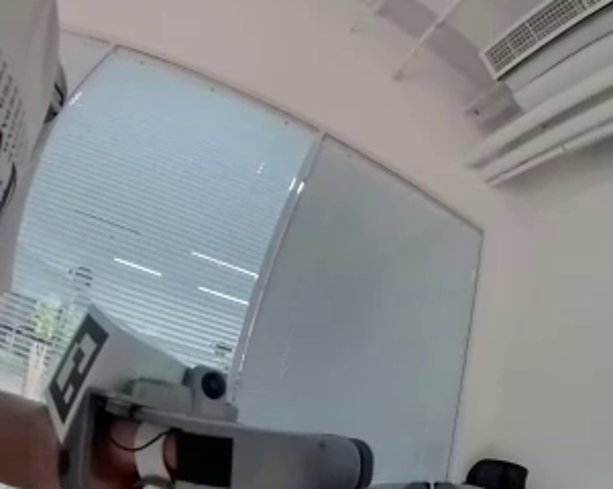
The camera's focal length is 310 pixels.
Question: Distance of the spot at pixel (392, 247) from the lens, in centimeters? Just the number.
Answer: 156.4

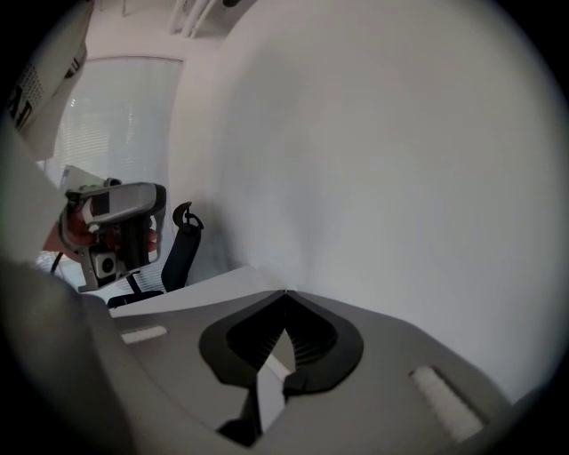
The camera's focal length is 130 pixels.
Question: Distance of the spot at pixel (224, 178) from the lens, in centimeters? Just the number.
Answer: 66.9

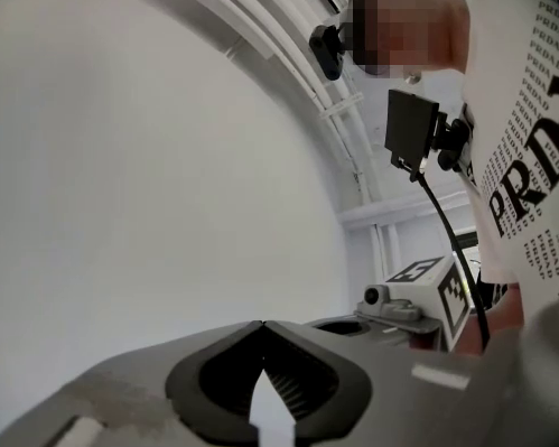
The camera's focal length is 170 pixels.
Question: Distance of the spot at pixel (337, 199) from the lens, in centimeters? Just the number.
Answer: 214.8

